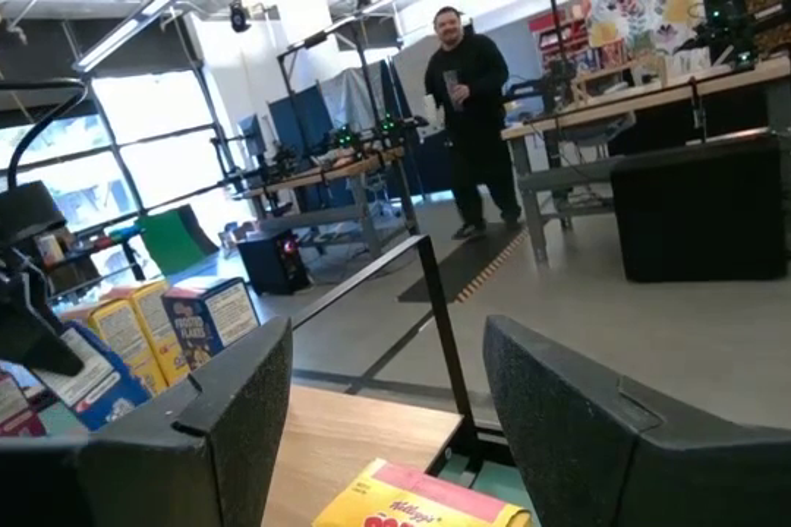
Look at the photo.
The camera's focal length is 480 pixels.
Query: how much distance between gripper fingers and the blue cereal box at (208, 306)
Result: It's 11.9 inches.
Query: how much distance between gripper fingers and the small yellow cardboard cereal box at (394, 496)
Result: It's 4.3 inches.
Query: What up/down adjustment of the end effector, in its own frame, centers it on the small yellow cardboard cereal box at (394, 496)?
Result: Move the gripper 3.8 inches down.
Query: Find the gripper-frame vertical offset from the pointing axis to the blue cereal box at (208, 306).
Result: The gripper should go 4.3 inches down.
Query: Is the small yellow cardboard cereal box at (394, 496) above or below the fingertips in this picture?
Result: In the picture, the small yellow cardboard cereal box at (394, 496) is below the fingertips.
